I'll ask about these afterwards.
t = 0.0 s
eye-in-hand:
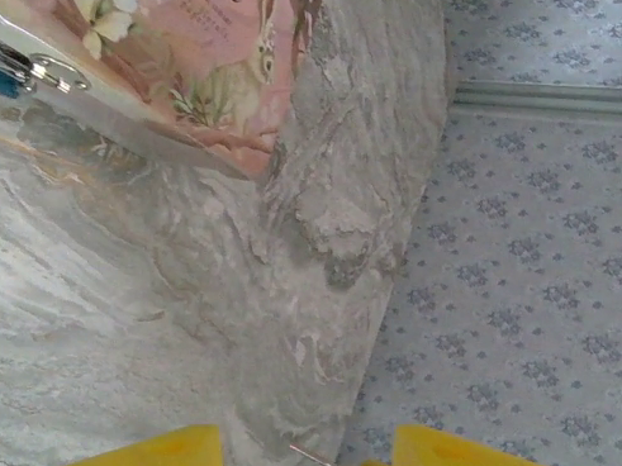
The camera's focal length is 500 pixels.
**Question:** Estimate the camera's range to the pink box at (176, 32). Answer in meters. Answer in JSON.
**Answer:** {"answer_m": 0.207}

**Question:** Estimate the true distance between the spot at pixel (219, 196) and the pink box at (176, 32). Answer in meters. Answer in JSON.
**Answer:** {"answer_m": 0.181}

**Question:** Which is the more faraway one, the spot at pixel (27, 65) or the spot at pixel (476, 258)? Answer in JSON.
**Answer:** {"answer": "spot at pixel (476, 258)"}

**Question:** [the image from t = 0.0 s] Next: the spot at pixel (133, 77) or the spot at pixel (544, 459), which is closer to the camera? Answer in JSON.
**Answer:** {"answer": "spot at pixel (133, 77)"}

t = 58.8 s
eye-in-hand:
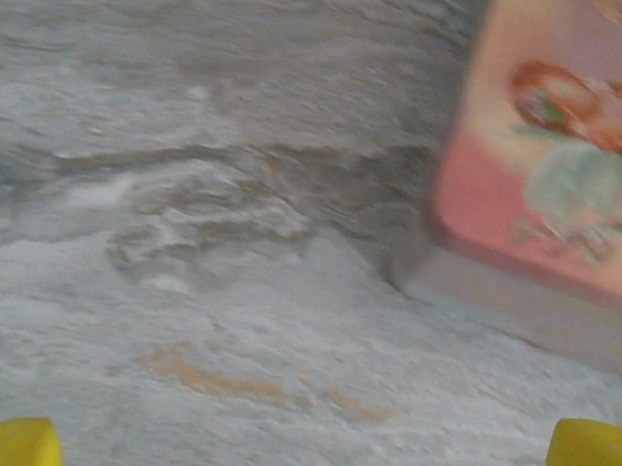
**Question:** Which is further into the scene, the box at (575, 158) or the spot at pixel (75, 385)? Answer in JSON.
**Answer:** {"answer": "spot at pixel (75, 385)"}

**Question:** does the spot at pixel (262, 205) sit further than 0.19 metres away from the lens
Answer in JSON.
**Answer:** {"answer": true}

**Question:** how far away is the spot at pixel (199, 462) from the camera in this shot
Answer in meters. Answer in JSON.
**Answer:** {"answer_m": 0.217}

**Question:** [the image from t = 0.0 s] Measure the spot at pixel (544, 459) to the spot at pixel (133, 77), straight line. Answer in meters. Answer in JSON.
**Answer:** {"answer_m": 0.713}

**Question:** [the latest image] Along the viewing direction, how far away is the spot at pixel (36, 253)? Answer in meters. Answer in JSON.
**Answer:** {"answer_m": 0.247}

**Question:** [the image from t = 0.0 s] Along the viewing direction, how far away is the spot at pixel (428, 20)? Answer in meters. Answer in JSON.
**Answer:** {"answer_m": 0.668}

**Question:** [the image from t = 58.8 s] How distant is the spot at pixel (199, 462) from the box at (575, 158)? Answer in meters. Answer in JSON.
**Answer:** {"answer_m": 0.201}

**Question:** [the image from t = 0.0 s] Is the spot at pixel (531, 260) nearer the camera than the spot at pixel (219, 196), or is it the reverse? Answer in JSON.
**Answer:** {"answer": "spot at pixel (219, 196)"}

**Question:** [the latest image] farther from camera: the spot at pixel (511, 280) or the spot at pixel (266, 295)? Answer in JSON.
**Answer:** {"answer": "spot at pixel (266, 295)"}

